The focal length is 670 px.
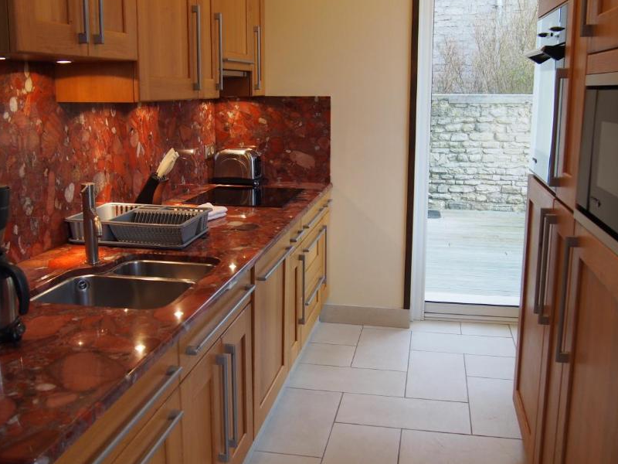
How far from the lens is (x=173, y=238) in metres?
2.40

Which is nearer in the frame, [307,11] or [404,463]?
[404,463]

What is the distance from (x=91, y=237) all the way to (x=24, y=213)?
0.25 metres

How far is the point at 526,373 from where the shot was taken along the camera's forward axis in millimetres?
2691

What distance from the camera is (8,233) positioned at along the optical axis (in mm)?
2124

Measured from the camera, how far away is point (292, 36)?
396cm

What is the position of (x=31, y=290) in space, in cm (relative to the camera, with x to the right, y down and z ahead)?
(-79, 17, 190)

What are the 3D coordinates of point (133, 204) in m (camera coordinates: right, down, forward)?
(-0.71, -0.11, 2.71)

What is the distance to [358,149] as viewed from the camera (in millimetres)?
4036

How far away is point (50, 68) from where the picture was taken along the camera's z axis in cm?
229

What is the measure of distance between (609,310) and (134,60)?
1.64 metres

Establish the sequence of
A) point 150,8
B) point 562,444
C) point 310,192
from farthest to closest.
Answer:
point 310,192
point 150,8
point 562,444

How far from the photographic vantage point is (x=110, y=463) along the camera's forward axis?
1.37m

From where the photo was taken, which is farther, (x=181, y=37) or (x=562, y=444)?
(x=181, y=37)

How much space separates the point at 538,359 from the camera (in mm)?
2427

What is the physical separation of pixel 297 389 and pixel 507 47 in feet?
7.61

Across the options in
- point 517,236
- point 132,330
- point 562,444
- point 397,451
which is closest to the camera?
point 132,330

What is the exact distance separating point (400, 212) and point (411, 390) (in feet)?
3.77

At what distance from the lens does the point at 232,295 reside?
2207 mm

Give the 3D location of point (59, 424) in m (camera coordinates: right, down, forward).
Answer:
(-0.44, 0.33, 1.18)

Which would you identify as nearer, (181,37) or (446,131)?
(181,37)

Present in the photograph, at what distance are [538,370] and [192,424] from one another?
127cm

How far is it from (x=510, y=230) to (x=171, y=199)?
2.22 metres
